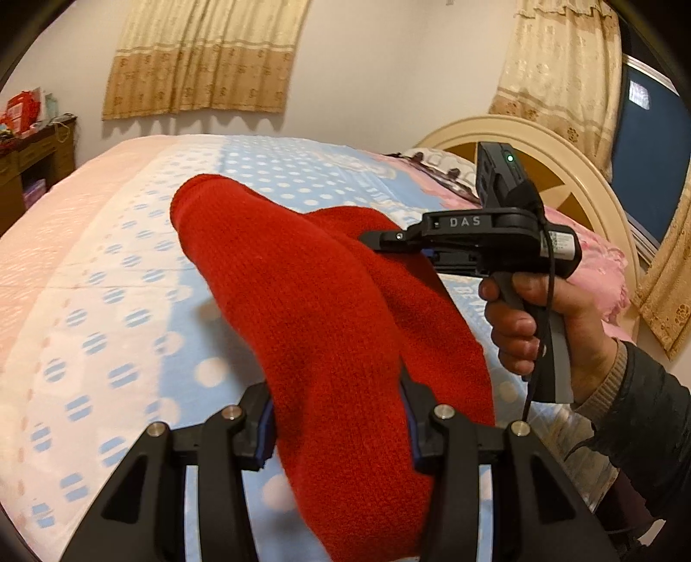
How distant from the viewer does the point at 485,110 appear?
1136 mm

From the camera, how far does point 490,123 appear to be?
3.647 ft

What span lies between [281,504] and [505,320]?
207 millimetres

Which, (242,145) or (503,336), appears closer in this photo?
(503,336)

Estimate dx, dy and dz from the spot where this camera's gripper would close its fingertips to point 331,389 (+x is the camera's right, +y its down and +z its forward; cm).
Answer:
(-0.2, -0.3, -4.7)

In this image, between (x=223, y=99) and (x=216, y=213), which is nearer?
(x=216, y=213)

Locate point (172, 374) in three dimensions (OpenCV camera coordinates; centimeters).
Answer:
(-14.2, 6.8, 18.8)

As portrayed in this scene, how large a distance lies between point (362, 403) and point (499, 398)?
251 mm

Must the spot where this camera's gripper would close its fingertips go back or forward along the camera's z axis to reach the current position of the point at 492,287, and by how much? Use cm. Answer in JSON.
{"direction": "forward", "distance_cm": 4.7}

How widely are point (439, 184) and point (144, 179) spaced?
118.3cm

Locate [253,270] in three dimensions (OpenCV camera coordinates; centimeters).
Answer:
(-3.5, -1.0, 10.7)

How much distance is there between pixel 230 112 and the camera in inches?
62.34

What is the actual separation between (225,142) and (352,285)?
1.07m

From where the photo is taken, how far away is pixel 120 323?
203 mm

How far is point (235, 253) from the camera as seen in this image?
113mm

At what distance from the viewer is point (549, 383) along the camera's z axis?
0.468ft

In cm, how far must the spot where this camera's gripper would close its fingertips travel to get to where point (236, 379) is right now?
11.8

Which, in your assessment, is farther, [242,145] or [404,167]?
[404,167]

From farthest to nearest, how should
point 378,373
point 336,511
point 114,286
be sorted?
point 114,286, point 378,373, point 336,511

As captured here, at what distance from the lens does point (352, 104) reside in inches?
72.52

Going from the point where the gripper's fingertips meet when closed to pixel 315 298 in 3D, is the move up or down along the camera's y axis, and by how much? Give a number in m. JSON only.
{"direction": "up", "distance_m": 0.033}

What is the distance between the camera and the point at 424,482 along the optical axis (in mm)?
63

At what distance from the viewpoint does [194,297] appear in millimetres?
260

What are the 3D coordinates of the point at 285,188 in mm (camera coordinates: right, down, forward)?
(-120, -246, 568)

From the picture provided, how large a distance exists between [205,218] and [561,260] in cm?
23.4

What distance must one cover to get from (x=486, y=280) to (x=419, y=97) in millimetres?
2211

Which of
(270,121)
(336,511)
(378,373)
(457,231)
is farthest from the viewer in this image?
(270,121)
